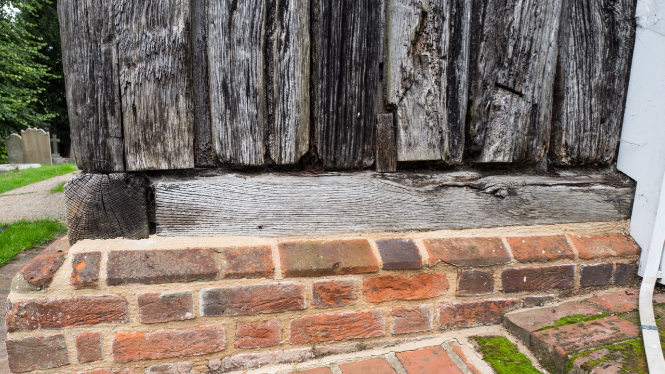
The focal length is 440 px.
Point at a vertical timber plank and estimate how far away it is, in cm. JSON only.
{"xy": [386, 144], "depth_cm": 96.9}
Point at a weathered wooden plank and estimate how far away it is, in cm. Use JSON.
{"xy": [381, 202], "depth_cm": 98.1}
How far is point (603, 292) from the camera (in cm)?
107.1
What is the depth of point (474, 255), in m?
0.994
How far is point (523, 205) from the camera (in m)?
1.047
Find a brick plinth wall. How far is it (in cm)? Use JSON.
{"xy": [291, 293], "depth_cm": 90.8}
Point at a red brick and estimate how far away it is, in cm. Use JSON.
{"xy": [66, 312], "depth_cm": 83.0}
